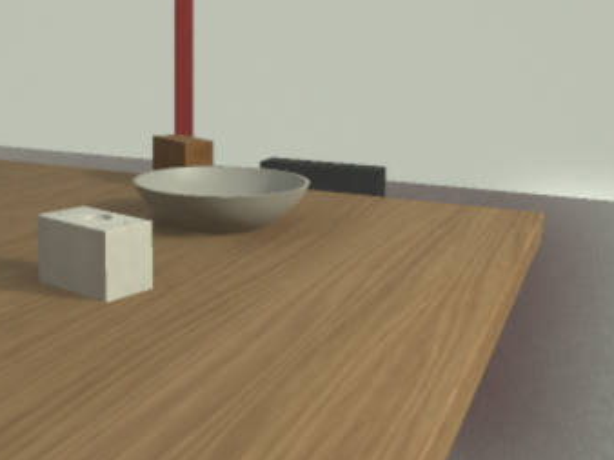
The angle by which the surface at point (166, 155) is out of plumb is 0 deg.
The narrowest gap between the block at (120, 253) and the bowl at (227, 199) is 3.8in.
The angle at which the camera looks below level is 13 deg.
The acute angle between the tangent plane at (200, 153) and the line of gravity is 0 deg.
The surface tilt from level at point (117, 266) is 90 deg.
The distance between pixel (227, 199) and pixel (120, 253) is 6.0in.
